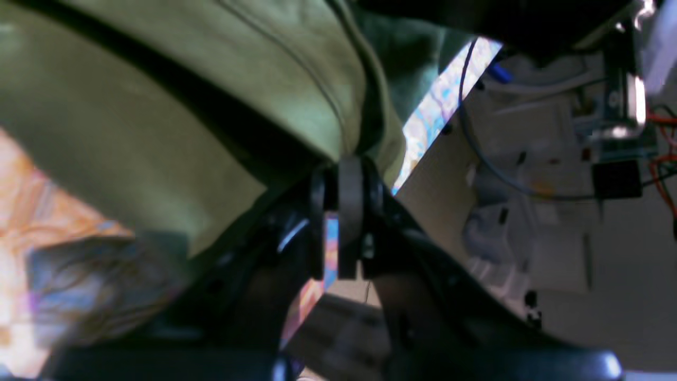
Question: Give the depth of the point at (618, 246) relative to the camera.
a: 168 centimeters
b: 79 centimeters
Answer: a

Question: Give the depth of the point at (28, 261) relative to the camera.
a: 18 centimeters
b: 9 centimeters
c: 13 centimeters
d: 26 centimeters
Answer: b

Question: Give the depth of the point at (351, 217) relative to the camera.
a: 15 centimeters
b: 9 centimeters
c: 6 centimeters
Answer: b

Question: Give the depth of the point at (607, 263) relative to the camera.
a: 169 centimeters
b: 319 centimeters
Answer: a

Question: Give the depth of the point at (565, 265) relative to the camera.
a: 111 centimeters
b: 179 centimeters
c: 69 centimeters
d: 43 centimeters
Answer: b

